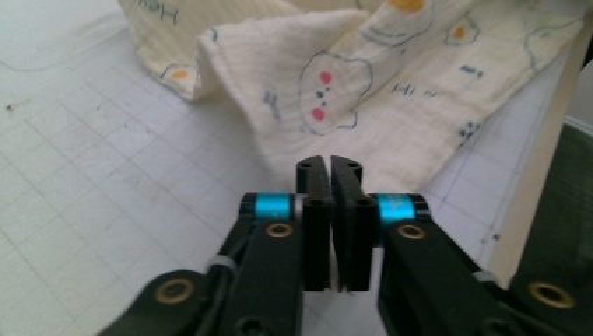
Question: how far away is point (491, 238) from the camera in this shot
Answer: 5.4 inches

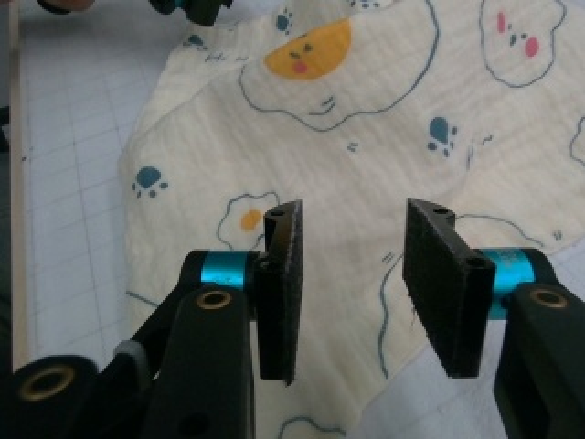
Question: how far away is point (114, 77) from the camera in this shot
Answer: 10.2 inches

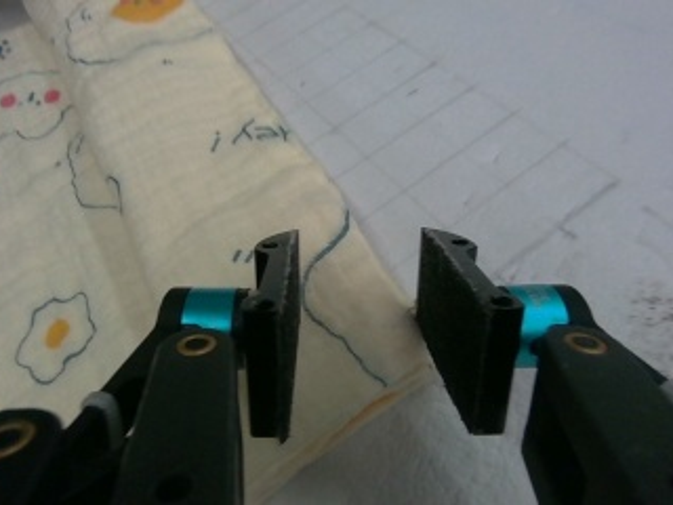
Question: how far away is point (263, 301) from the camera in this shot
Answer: 2.9 inches

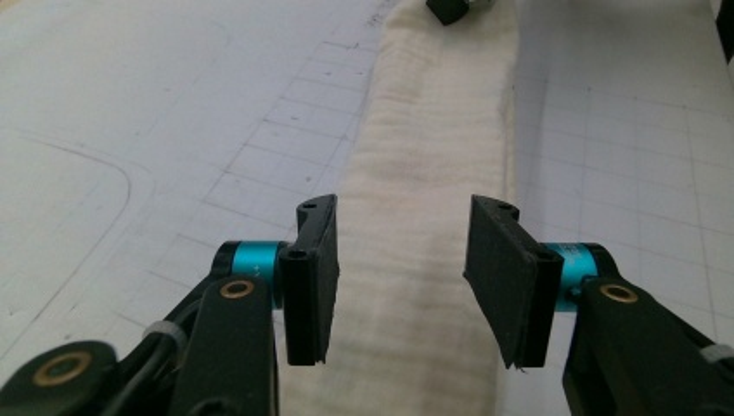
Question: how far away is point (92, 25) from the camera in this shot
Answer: 11.1 inches

